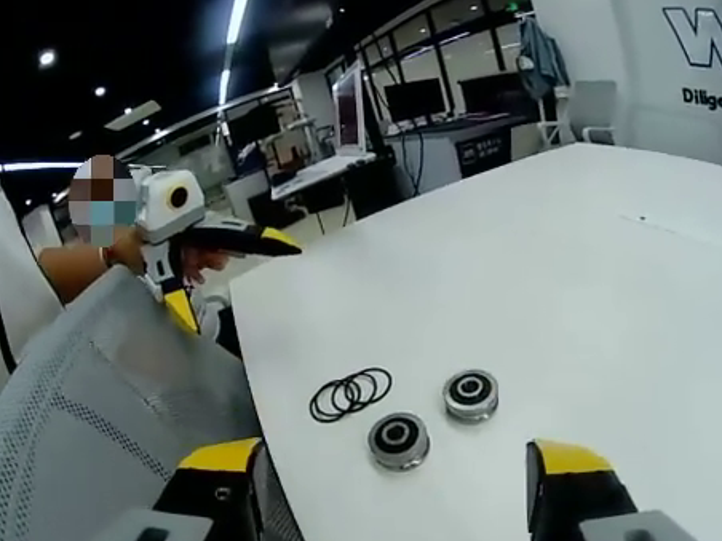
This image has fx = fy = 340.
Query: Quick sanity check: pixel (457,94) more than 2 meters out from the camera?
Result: yes
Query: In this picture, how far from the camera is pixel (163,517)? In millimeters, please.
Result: 55 millimeters
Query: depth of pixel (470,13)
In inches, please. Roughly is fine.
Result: 112 inches
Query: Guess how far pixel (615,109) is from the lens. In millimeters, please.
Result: 1520 millimeters
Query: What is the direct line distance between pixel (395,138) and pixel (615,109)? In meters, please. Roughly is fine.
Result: 1.59 meters
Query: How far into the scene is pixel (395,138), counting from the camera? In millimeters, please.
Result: 2347 millimeters
